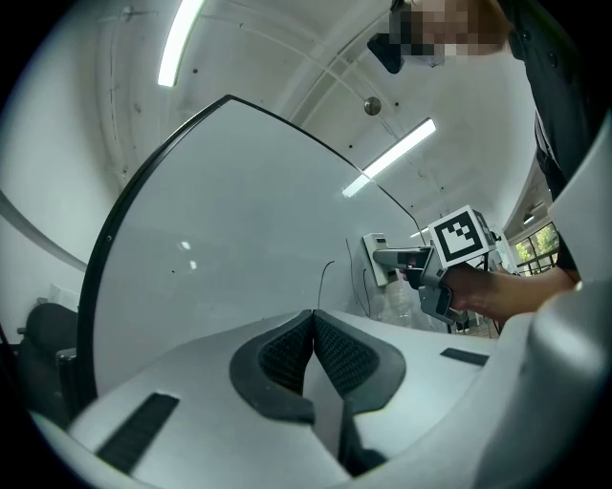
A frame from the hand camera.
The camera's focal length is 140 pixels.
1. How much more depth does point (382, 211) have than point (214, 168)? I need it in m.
0.324m
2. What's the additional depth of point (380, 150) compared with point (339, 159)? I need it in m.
1.883m
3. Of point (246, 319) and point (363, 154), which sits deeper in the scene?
point (363, 154)
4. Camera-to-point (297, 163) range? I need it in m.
0.298m
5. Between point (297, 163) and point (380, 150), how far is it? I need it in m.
2.972m
